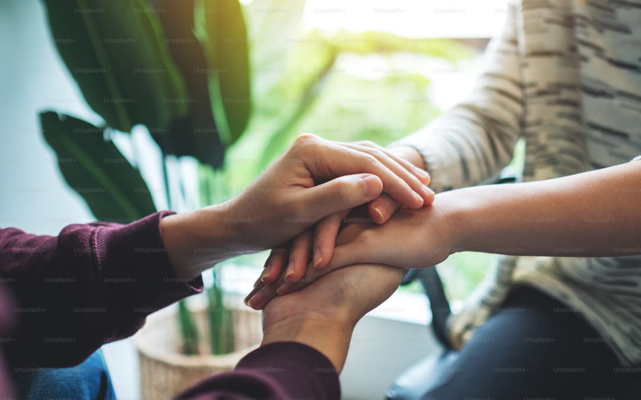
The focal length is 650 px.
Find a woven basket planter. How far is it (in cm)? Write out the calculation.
Position in the image: (183, 366)
Edge pixels: (140, 370), (261, 326)
Size in pixels = √((261 − 140)² + (370 − 326)²) = 129 px
Real size ≈ 27.7 cm
Depth = focal length × real size / size in pixels = 650 × 27.7 / 129 = 139.6 cm
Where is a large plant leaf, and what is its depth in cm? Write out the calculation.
Position in the image: (97, 169)
Edge pixels: (43, 112), (141, 217)
Size in pixels = √((141 − 43)² + (217 − 112)²) = 144 px
Real size ≈ 28.2 cm
Depth = focal length × real size / size in pixels = 650 × 28.2 / 144 = 127.3 cm
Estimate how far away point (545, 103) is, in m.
1.088
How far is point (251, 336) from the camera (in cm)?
156.5
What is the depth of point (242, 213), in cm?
92.1
